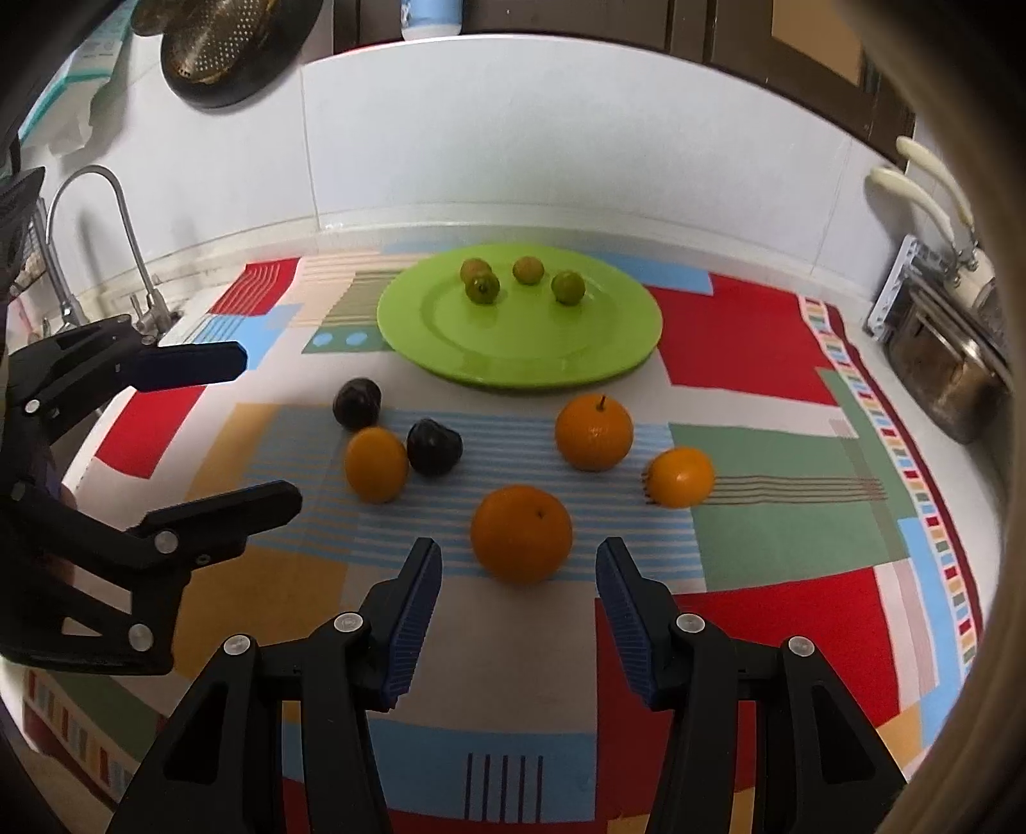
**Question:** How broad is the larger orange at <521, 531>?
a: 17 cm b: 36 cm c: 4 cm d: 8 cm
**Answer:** c

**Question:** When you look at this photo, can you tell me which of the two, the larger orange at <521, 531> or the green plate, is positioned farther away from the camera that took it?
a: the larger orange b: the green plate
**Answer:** b

